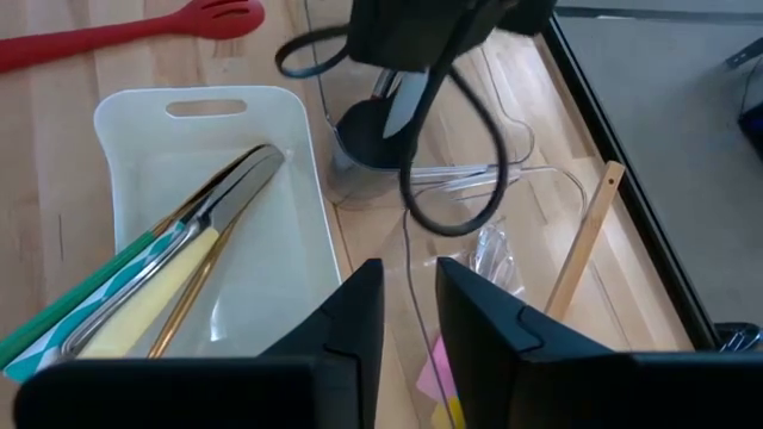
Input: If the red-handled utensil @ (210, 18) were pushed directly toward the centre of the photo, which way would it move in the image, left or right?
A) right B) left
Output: A)
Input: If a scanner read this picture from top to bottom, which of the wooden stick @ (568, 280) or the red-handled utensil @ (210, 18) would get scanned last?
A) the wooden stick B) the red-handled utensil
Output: A)
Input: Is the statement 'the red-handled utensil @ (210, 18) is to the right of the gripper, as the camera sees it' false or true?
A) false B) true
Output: A)
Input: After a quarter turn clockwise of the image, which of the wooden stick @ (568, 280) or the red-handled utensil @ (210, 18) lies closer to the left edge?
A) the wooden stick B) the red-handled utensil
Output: A)
